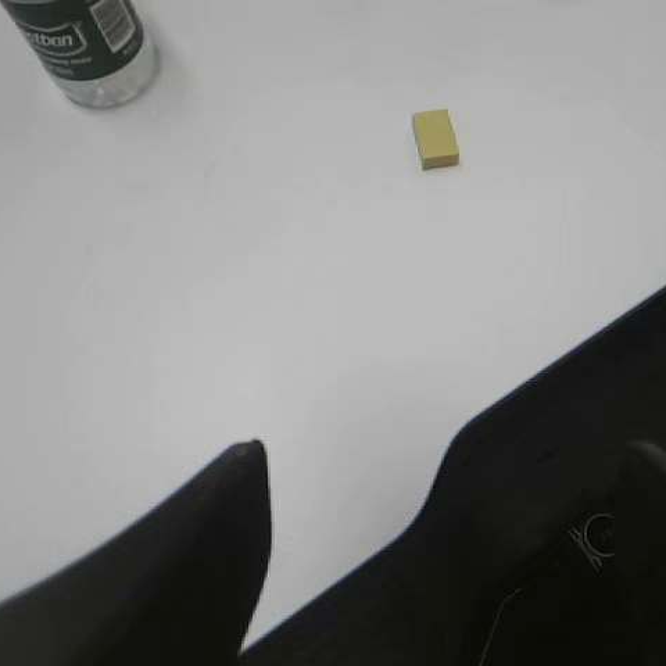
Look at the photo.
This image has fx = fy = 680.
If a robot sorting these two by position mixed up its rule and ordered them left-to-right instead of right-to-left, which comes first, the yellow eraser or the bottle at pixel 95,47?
The bottle.

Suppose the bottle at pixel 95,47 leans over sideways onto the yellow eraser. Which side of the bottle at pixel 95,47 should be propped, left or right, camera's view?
Right.

